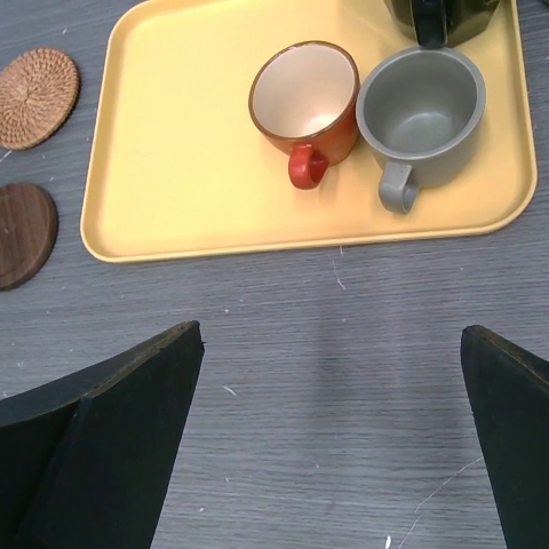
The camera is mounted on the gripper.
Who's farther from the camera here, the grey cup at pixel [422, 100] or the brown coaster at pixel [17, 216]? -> brown coaster
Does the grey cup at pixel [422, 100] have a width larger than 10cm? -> no
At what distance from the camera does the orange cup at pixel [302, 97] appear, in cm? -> 28.0
